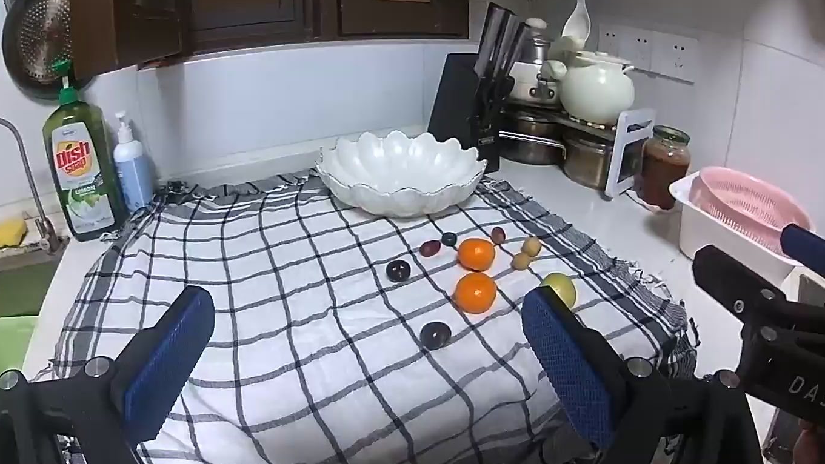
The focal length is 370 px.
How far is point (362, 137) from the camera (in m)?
0.73
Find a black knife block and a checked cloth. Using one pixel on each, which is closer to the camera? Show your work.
Black knife block: pixel (468, 102), depth ≈ 65.8 cm
Checked cloth: pixel (313, 430), depth ≈ 24.4 cm
Depths: 24.4 < 65.8
Answer: checked cloth
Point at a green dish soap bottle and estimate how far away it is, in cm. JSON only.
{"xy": [74, 132], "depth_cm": 43.5}
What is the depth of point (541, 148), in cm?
74.4
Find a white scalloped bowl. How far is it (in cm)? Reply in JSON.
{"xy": [397, 176], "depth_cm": 69.9}
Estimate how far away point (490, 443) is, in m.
0.28
